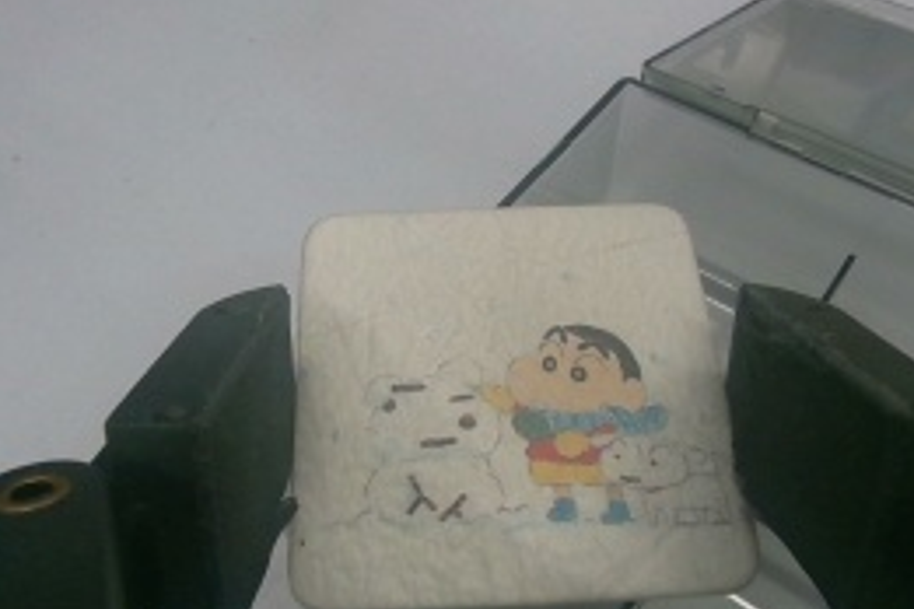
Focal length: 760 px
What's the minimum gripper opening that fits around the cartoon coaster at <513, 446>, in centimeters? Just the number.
5.0
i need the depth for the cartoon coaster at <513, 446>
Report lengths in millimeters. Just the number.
87
